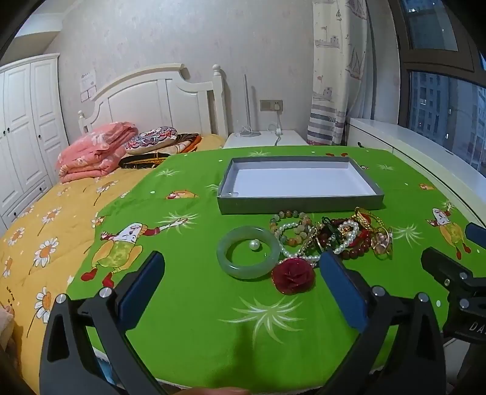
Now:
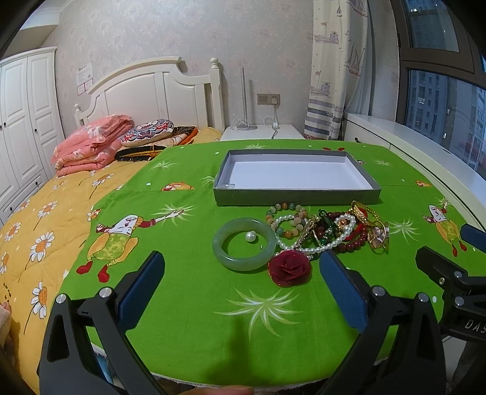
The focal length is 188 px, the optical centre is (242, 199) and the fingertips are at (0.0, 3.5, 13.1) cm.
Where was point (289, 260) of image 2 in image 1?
[293, 268]
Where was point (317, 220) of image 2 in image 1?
[320, 227]
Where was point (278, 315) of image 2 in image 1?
[281, 323]
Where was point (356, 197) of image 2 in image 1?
[359, 203]
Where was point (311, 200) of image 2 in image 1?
[315, 207]
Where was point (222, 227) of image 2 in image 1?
[226, 235]
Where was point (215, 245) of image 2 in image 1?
[219, 253]
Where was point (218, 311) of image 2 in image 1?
[223, 318]
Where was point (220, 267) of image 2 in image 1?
[224, 275]
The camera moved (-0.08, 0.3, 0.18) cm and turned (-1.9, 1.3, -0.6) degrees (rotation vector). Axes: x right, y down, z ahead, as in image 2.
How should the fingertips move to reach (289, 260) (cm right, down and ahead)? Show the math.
Same point in image 1: (293, 268)
Lens distortion: small
With the camera's turn undone = (293, 268) rotated by (1.9, -1.3, 0.6) degrees = (287, 261)
Parallax in x = 287 - 289 = -2 px, too small to triangulate
Depth: about 18.7 cm
Right of the camera: about 5.0 cm
Down from the camera: about 6.5 cm
Offset = (right, down, depth) - fingertips = (5.0, 6.5, 18.7) - (0.0, 3.5, 13.1) = (5.0, 3.0, 5.6) cm
Between the fingers? no
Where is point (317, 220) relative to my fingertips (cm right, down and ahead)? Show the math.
Same point in image 1: (320, 227)
Lens distortion: small
With the camera's turn undone = (320, 227) rotated by (1.9, -1.3, 0.6) degrees = (314, 221)
Parallax in x = 314 - 317 = -3 px, too small to triangulate
Depth: about 23.3 cm
Right of the camera: about 9.9 cm
Down from the camera: about 2.7 cm
Offset = (right, down, depth) - fingertips = (9.9, 2.7, 23.3) - (0.0, 3.5, 13.1) = (9.9, -0.8, 10.2) cm
Between the fingers? no
